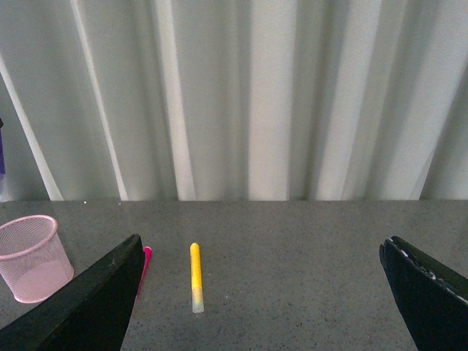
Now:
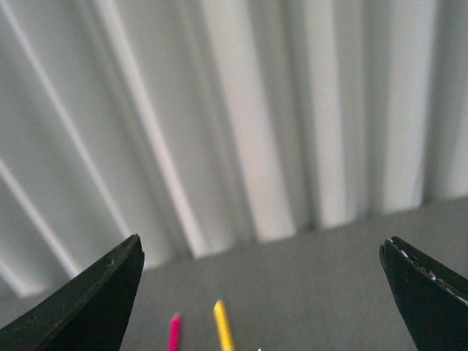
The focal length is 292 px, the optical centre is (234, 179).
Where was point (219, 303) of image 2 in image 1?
[195, 245]
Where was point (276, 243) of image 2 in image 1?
[265, 204]
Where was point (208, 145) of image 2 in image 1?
[221, 83]
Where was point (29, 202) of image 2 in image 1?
[17, 95]
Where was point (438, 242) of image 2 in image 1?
[430, 233]
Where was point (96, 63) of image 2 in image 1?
out of view
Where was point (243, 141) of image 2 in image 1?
[258, 85]
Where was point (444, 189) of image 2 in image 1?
[444, 190]
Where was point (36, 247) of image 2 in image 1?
[14, 153]
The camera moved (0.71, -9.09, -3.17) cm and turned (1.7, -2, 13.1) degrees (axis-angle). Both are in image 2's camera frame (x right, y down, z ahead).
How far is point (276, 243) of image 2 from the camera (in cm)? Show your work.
In image 1: (265, 204)
Lens distortion: small
Without the rotation = (265, 204) rotated by (-1.7, 2, -13.1) degrees = (281, 204)
Disparity in y = 204 − 243 = -39 px
Pixels from centre = 204 − 179 = 25 px
Depth = (focal length × move down − pixels from centre × move ahead) / disparity = (292 × (-9.09) − 25 × (-3.17)) / (-39) = (-2654.28 − (-79.25)) / (-39) = -2575.03 / (-39) = 66.0 cm
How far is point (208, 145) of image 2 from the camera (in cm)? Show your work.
In image 1: (221, 83)
Lens distortion: small
Without the rotation = (221, 83) rotated by (-1.7, 2, -13.1) degrees = (211, 97)
Disparity in y = 97 − 145 = -48 px
Pixels from centre = 97 − 179 = -82 px
Depth = (focal length × move down − pixels from centre × move ahead) / disparity = (292 × (-9.09) − (-82) × (-3.17)) / (-48) = (-2654.28 − 259.94) / (-48) = -2914.22 / (-48) = 60.7 cm
